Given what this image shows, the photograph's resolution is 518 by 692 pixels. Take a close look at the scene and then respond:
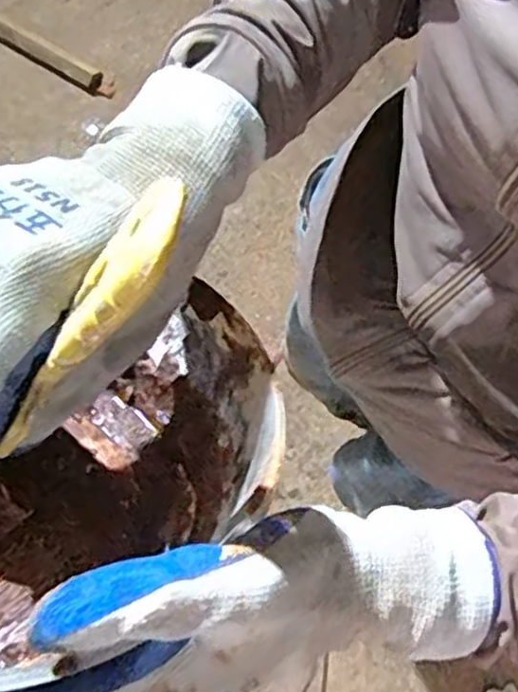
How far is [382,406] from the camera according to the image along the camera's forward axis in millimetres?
430

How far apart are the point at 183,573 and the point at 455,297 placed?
0.173m

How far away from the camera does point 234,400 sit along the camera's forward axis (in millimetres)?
337

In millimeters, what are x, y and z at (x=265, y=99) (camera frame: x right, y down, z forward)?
(3, -102, 306)

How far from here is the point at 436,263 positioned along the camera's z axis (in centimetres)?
32.9

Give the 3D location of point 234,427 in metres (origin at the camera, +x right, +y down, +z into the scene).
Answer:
(-0.011, 0.037, 0.333)

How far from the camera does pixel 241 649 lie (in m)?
0.247

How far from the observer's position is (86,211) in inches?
10.02

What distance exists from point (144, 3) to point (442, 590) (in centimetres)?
145.8

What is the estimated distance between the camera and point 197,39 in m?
0.307

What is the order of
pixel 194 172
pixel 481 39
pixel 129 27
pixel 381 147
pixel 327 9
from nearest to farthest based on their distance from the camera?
pixel 481 39
pixel 194 172
pixel 327 9
pixel 381 147
pixel 129 27

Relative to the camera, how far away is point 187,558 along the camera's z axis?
231mm

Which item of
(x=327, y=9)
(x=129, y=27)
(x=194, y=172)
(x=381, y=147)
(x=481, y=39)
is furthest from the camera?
(x=129, y=27)

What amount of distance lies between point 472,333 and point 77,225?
17.6 centimetres

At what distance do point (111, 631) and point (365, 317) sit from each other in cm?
24.6

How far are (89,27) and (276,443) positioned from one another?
1398 mm

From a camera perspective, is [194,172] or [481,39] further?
[194,172]

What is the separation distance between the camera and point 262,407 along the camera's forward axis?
1.030 feet

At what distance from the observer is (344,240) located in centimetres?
42.7

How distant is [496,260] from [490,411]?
3.41 inches

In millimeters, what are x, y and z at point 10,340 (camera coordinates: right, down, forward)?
(-79, -2, 241)

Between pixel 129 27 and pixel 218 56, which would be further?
pixel 129 27
